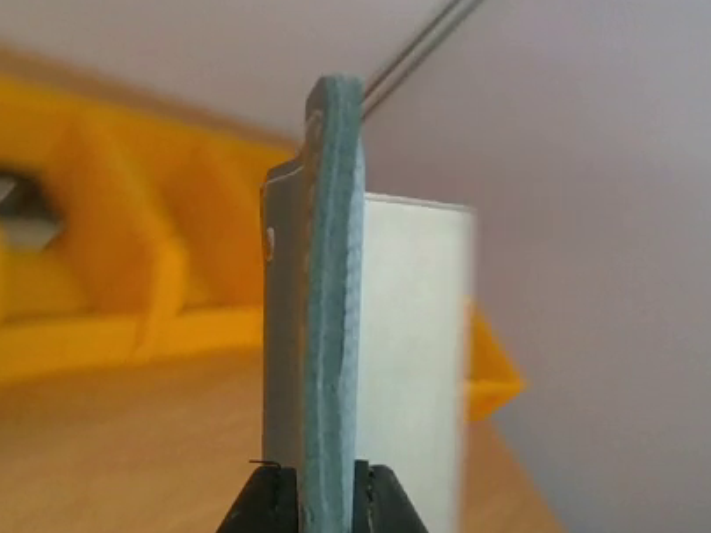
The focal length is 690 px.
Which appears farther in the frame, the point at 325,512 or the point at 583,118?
the point at 583,118

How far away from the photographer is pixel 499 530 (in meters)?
0.652

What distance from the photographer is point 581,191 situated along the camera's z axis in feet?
2.628

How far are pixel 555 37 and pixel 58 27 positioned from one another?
0.553m

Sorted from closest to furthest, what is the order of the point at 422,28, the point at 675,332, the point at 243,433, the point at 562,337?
the point at 243,433, the point at 675,332, the point at 562,337, the point at 422,28

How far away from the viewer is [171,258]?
1.357 ft

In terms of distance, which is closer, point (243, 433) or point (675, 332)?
point (243, 433)

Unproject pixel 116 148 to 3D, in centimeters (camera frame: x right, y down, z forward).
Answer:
(-16.0, -7.9, 45.0)

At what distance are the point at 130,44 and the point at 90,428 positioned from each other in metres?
0.422

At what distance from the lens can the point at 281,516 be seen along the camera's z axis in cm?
7.5

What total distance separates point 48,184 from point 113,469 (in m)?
0.202

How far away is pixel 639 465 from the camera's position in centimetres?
75.8

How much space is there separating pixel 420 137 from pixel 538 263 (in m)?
0.228

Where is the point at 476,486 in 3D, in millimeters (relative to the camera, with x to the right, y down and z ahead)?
(117, 215, 677)

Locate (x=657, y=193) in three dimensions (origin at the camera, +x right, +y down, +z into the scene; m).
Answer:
(0.326, -0.079, 0.760)

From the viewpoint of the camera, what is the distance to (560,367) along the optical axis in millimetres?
803

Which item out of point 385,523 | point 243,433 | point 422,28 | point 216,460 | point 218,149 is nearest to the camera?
point 385,523

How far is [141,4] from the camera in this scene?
63.2cm

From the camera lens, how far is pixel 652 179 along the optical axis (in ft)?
2.505

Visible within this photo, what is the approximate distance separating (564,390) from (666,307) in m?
0.143

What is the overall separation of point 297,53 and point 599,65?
34.8 cm

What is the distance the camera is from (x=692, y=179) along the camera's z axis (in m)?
0.743

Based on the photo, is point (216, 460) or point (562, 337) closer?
point (216, 460)
